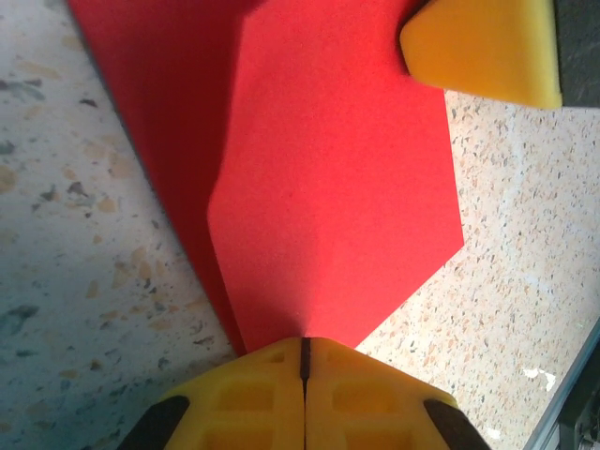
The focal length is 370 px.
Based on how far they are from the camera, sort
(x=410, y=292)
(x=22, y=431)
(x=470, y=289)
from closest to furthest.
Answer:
(x=22, y=431) → (x=410, y=292) → (x=470, y=289)

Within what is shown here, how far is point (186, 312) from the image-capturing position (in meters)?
0.075

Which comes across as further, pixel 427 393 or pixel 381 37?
pixel 381 37

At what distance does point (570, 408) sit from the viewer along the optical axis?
0.859 ft

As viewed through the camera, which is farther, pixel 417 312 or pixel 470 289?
pixel 470 289

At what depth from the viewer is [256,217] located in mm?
78

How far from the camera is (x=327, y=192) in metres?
0.090

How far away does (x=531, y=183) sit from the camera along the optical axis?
0.548 feet

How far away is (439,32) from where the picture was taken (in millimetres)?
86

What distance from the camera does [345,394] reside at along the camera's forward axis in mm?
68

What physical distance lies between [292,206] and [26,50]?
5.4cm

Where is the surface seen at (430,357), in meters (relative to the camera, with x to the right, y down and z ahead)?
(0.049, 0.050, 0.137)

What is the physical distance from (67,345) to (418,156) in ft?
0.327

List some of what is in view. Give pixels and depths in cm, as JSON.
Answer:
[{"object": "red paper", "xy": [328, 187], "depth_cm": 9.0}]

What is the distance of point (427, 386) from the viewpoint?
0.214ft

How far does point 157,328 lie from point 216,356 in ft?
0.052

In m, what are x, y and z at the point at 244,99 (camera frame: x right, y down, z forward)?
(-0.011, -0.025, 0.073)

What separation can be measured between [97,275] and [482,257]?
140mm
